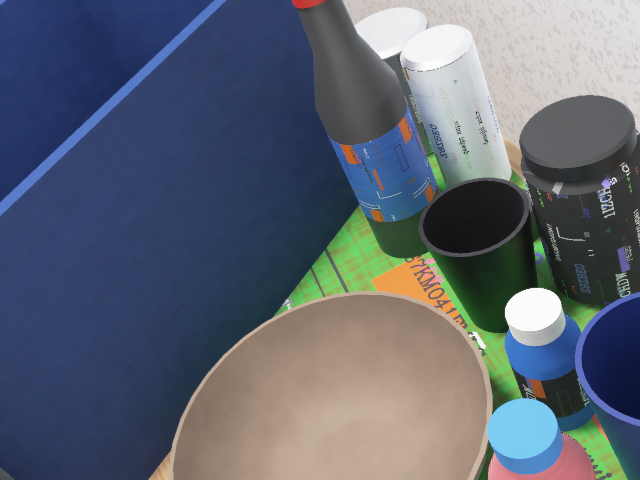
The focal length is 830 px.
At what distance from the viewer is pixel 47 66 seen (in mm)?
781

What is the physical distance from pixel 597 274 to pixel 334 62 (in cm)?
21.3

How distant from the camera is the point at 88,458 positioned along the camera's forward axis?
21.13 inches

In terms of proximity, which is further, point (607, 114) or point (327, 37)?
point (327, 37)

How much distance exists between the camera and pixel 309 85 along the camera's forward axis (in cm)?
63.4

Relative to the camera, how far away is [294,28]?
2.002ft

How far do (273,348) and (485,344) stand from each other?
0.464ft

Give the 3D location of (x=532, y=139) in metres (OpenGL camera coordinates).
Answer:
(0.125, 0.059, -0.489)

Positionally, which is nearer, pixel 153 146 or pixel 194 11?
pixel 153 146

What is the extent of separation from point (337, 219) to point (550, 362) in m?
0.278

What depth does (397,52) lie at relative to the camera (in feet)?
2.137

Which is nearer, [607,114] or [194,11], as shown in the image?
[607,114]

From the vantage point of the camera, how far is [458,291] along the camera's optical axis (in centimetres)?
53.5

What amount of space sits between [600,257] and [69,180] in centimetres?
32.1

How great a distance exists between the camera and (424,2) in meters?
1.633

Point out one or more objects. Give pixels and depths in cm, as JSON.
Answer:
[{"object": "bottle", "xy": [546, 356], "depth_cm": 44.7}, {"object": "jar", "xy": [586, 195], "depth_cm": 47.1}]

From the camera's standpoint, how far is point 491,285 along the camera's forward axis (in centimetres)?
51.5

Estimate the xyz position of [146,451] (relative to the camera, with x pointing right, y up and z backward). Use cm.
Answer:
(-12.0, -14.6, -57.4)
